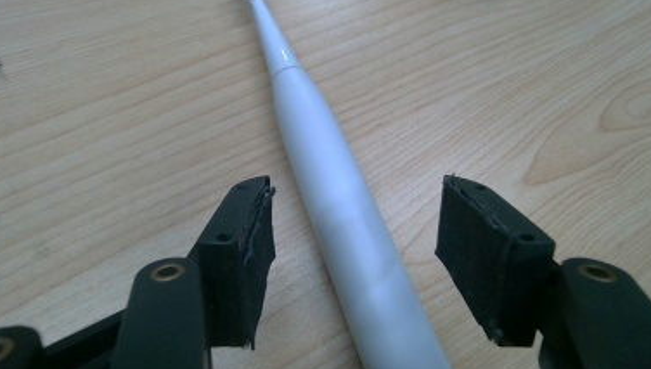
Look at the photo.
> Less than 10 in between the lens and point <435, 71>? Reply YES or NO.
YES
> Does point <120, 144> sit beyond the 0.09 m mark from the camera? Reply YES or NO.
YES
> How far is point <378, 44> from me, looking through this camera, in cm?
19.8 cm
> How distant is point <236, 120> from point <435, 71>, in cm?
10.3 cm
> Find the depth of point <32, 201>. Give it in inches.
5.7 in
